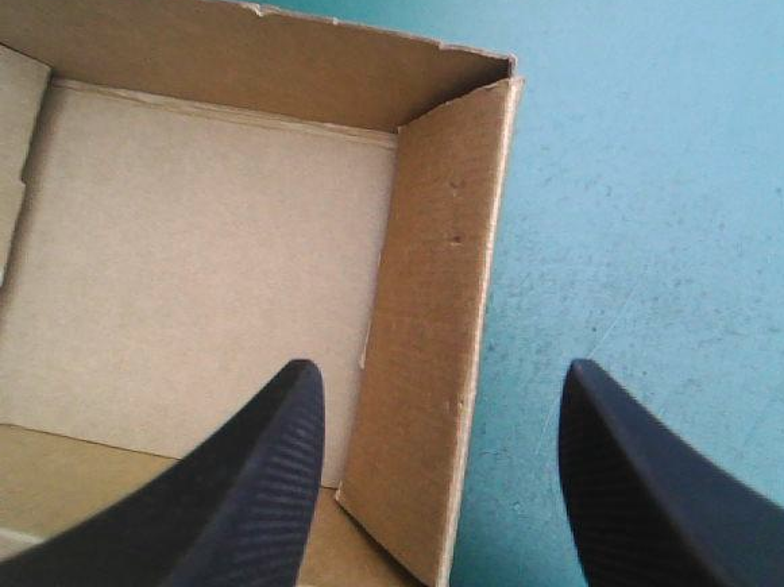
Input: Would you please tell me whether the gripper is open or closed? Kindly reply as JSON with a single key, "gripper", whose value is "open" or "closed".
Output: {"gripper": "open"}
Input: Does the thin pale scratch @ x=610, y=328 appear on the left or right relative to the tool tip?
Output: Confirmed: right.
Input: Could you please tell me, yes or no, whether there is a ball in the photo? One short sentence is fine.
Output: No, there is no ball in the photo.
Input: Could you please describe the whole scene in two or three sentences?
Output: The view looks down into an empty, open brown cardboard box resting on a worn blue-green surface. Two dark gripper fingers reach in from the bottom of the photo, with one side wall of the box between them. The surface to the right of the box has speckles and a few faint scratches.
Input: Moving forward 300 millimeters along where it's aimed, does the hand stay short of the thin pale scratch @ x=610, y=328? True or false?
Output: False
